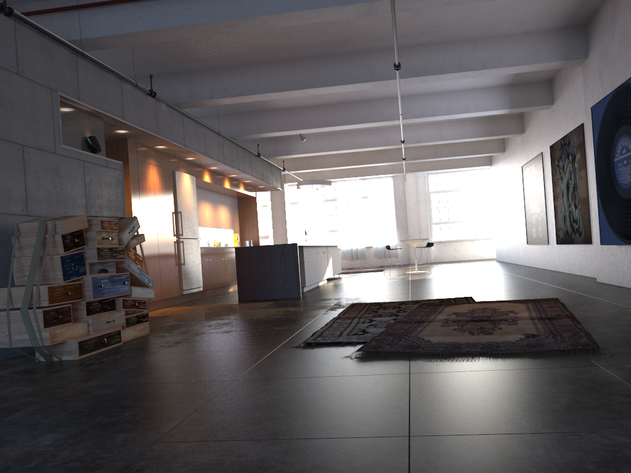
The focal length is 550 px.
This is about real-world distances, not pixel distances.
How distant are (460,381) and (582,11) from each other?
6.94 m

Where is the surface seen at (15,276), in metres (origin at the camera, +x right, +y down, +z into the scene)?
(-2.86, 0.25, 4.82)

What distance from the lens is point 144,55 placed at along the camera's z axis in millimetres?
8372

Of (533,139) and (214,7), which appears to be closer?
(214,7)

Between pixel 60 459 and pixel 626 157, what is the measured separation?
286 inches

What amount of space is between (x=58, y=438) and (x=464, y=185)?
71.3ft

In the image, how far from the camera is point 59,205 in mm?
5865

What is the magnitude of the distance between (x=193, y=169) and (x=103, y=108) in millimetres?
4097

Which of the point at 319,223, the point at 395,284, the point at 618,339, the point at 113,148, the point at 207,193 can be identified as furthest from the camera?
the point at 319,223

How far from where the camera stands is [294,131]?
12046mm

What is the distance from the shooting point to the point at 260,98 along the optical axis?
9358mm

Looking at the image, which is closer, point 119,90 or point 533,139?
point 119,90

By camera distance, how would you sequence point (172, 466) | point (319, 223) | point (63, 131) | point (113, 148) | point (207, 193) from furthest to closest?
point (319, 223)
point (207, 193)
point (113, 148)
point (63, 131)
point (172, 466)

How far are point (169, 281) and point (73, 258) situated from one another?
15.1ft

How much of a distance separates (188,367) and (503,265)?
13.3m

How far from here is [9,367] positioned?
4525mm

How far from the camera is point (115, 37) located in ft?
21.1

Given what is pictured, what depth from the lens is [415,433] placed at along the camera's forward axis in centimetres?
226

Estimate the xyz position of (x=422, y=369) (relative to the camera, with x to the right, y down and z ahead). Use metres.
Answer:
(0.52, 0.76, 3.42)

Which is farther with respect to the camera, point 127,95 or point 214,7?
point 127,95

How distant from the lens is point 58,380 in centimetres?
385

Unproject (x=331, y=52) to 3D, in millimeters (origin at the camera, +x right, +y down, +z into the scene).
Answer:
(-124, -3155, 8761)

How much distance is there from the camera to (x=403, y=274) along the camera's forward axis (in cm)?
1494
